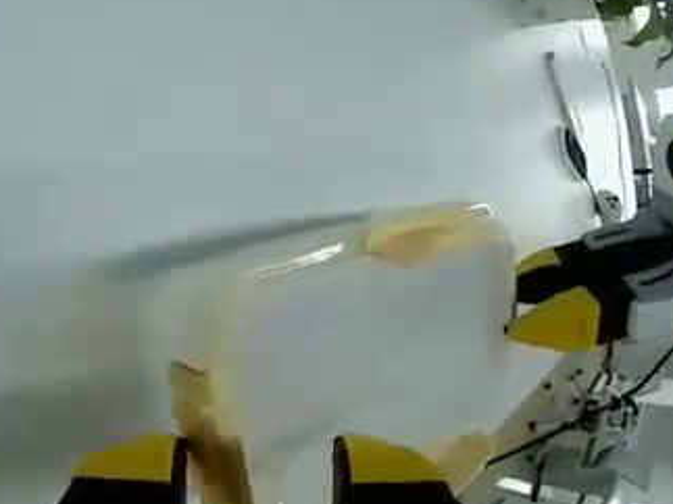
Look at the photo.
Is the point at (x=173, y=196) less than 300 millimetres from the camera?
yep
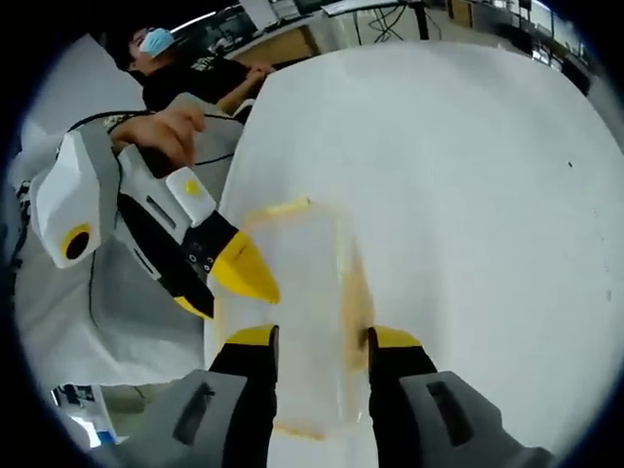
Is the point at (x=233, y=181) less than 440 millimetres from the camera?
yep
